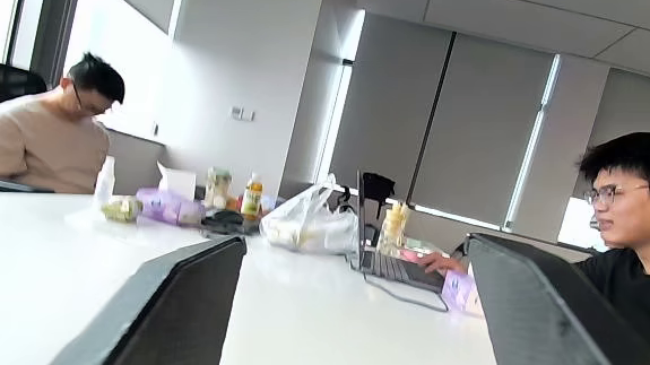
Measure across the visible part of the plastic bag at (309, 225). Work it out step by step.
Physical size ≈ 16.4 cm
Opposite edges: (293, 198), (325, 252)
Size in pixels = √((325 − 293)² + (252 − 198)²) = 63 px
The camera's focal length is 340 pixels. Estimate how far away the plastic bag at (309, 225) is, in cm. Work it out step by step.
Depth = focal length × physical size / size in pixels = 340 × 16.4 / 63 = 88.5 cm
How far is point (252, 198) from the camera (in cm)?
111.4
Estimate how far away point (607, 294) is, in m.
0.79
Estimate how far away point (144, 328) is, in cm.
5.9
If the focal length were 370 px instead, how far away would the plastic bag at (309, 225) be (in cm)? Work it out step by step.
Depth = focal length × physical size / size in pixels = 370 × 16.4 / 63 = 96.3 cm
